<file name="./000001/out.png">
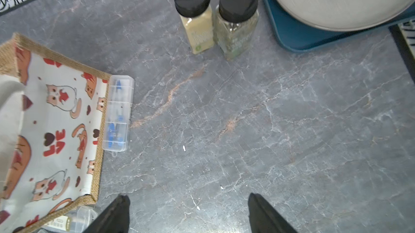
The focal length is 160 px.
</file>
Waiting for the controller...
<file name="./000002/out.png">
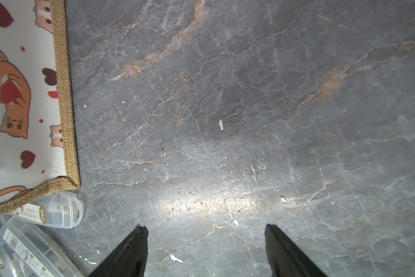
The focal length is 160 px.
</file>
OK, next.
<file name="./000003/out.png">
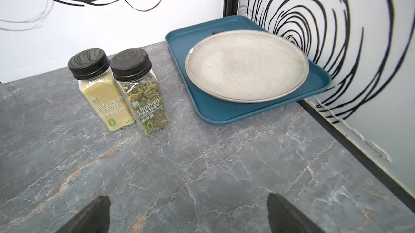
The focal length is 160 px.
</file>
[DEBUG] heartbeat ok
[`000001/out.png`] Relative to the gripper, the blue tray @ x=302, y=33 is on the right.
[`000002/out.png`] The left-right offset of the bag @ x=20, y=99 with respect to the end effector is 0.161 m to the left.
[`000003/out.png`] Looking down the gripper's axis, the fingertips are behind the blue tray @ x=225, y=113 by 0.152 m.
